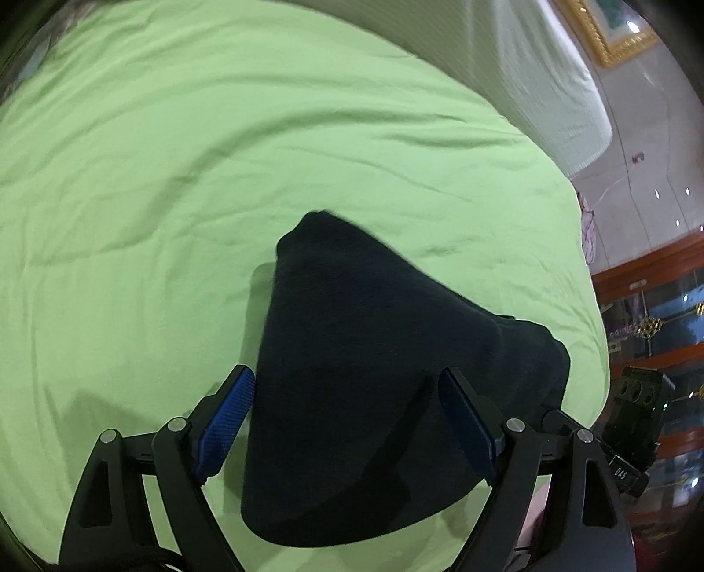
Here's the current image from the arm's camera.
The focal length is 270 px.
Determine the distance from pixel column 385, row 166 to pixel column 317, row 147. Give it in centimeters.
6.7
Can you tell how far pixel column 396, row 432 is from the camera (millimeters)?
131
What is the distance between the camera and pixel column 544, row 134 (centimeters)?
48.5
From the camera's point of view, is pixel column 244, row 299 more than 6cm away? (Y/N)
Y
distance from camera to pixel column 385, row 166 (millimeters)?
226
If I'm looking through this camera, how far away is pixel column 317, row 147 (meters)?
0.193
